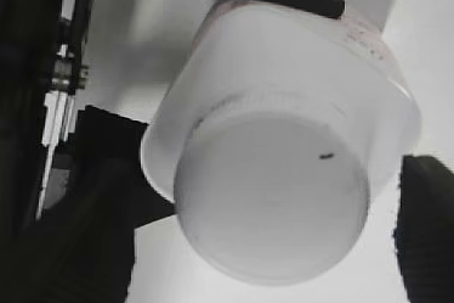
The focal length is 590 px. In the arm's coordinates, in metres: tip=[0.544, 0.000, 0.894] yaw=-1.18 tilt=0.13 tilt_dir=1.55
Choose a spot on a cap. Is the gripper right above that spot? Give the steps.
Cap: at (272, 197)
Spot straight below the gripper: (266, 203)
Gap right in the picture ~ 0.003 m
Gap up in the picture ~ 0.006 m
Picture right, in the arm's axes = (cos(yaw), sin(yaw)) = (cos(-1.18), sin(-1.18)) = (0.381, -0.925)
Picture up, in the arm's axes = (-sin(yaw), cos(yaw)) = (0.925, 0.381)
Move = gap right * picture right + gap up * picture up = 0.003 * (0.381, -0.925) + 0.006 * (0.925, 0.381) = (0.007, 0.000) m
New position = tip + move = (0.544, 0.000) + (0.007, 0.000) = (0.551, 0.000) m
Length of the move = sqrt(0.007**2 + 0.000**2) = 0.007 m
Lined up (within 0.02 m)? 0.007 < 0.02, so yes
